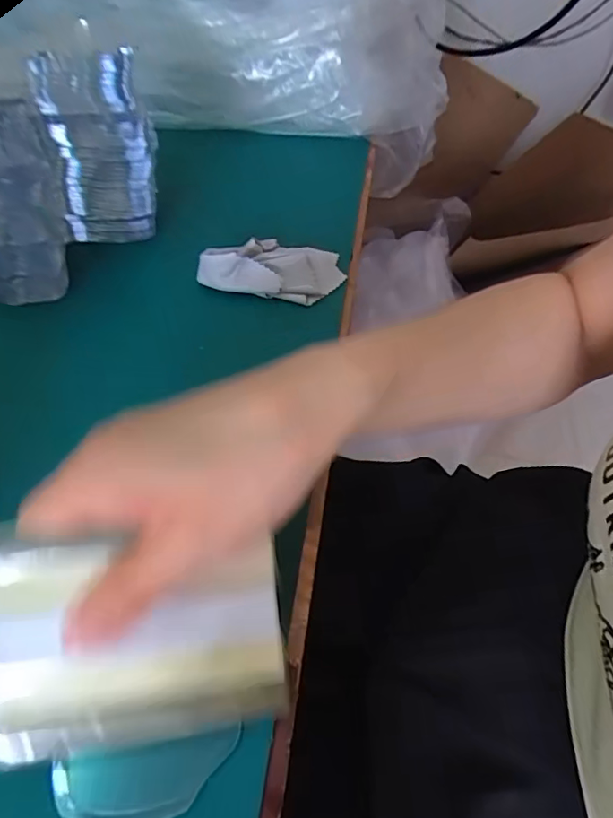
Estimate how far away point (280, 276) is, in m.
0.344
